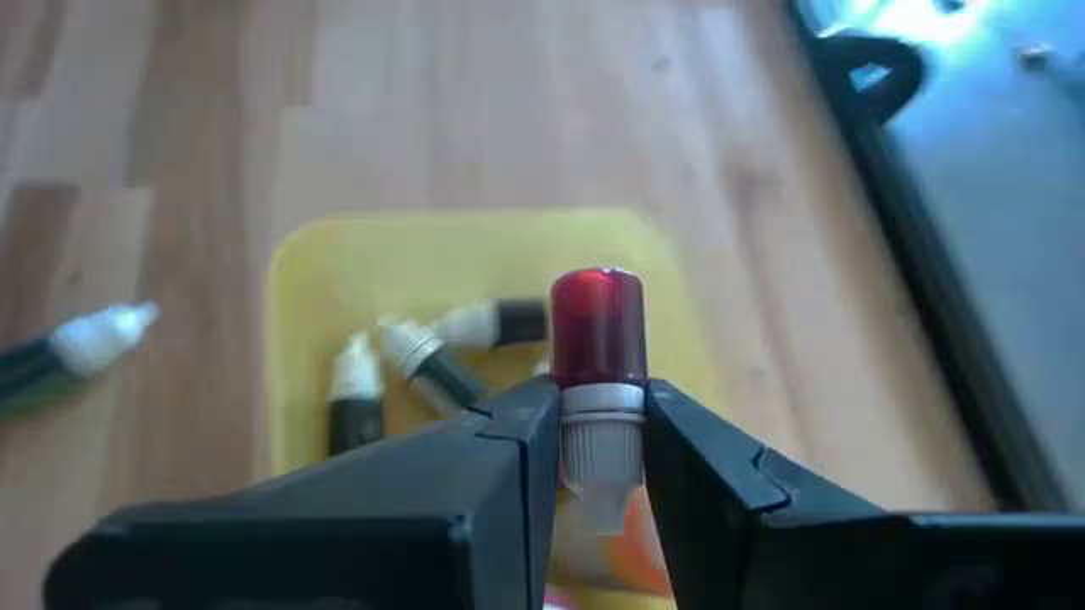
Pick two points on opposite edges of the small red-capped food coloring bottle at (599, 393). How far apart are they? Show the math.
Actual span ≈ 4.8 cm
Edges: (599, 268), (599, 532)
Span in pixels = 532 − 268 = 264 px
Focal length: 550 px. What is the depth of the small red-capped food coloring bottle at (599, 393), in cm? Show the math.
Distance = focal length × actual span ÷ span in pixels = 550 × 4.8 ÷ 264 = 10.0 cm
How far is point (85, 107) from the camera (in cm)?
21.7
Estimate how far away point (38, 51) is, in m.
0.22
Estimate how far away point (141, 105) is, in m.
0.22
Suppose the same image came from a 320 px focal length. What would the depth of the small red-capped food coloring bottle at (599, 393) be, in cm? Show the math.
Distance = focal length × actual span ÷ span in pixels = 320 × 4.8 ÷ 264 = 5.8 cm
